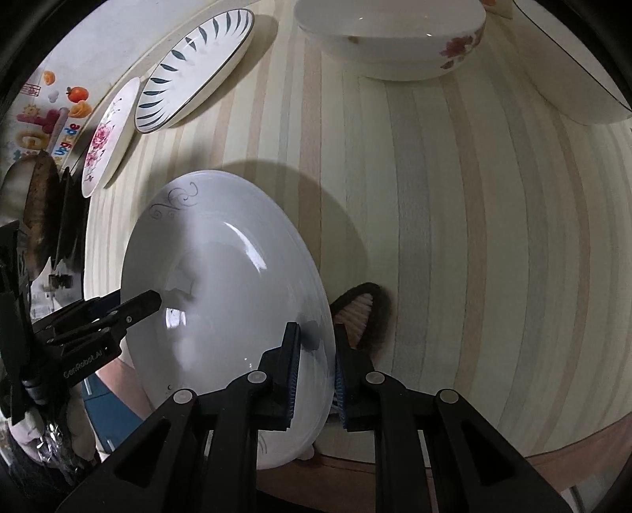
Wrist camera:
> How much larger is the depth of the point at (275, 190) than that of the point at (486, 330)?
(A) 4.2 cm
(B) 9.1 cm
(A) 4.2 cm
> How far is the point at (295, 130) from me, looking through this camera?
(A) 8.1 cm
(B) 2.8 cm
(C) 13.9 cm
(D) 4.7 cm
(C) 13.9 cm
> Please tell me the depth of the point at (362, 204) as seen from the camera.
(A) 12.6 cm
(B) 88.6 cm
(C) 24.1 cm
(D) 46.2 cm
(A) 12.6 cm
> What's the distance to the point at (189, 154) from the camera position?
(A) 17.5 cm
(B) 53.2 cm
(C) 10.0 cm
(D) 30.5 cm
(A) 17.5 cm
